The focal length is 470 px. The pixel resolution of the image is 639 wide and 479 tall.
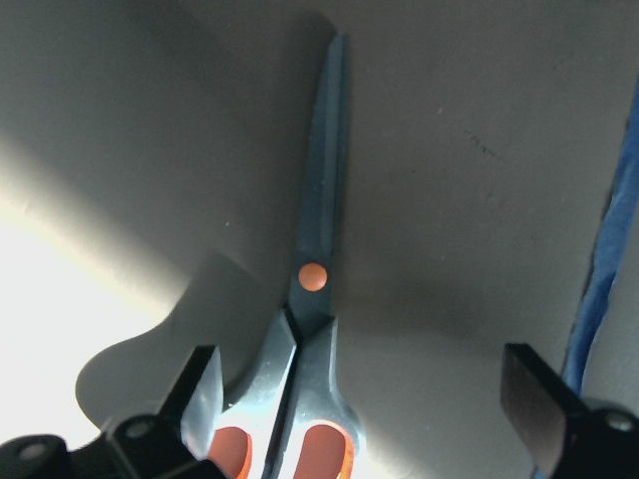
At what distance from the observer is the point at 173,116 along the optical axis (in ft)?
0.521

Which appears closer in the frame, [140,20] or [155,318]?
[140,20]

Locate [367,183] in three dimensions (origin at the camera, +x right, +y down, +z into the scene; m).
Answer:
(0.017, -0.019, 0.163)

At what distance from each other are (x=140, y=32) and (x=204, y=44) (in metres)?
0.021

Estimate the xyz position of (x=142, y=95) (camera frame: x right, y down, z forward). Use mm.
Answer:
(-59, -48, 157)

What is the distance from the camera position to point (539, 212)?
16.4cm

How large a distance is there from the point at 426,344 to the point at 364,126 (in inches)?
3.30

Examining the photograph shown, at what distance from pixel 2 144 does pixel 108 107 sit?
0.040m

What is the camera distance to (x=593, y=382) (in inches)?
7.08

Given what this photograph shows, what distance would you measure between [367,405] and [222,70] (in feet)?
0.438

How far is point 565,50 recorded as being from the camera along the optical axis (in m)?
0.152

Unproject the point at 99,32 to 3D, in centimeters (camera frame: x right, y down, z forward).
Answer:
(-7.1, -6.7, 15.3)

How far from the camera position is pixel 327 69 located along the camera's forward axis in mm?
153

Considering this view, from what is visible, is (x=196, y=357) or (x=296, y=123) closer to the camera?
(x=196, y=357)

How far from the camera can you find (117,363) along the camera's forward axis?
7.13 inches

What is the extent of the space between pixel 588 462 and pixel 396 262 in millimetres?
91

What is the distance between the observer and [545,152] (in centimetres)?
15.9

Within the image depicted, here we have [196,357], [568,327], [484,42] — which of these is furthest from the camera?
[568,327]

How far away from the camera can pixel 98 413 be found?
18.6 cm

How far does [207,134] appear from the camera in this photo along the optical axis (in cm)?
16.0

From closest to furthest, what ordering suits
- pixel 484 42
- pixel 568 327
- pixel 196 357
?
1. pixel 196 357
2. pixel 484 42
3. pixel 568 327

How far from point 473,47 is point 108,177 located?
131mm
